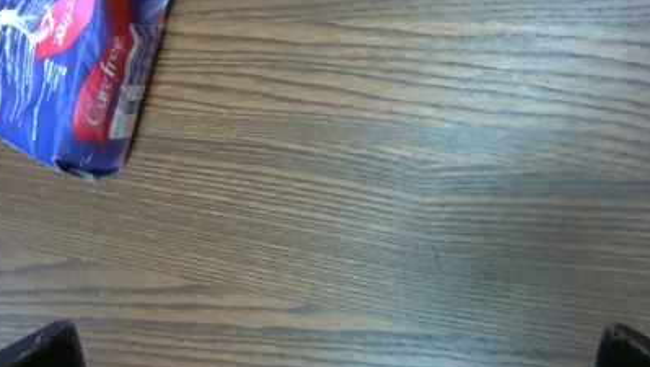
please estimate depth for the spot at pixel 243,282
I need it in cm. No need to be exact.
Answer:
33 centimetres or so.
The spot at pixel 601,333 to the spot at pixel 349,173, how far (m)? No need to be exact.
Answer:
Roughly 0.15 metres.
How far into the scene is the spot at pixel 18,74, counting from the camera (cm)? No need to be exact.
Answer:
Roughly 30 centimetres.
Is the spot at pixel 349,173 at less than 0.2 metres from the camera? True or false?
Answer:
false
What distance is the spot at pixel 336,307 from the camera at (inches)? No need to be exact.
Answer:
Roughly 12 inches.
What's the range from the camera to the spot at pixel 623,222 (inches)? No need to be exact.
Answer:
10 inches.
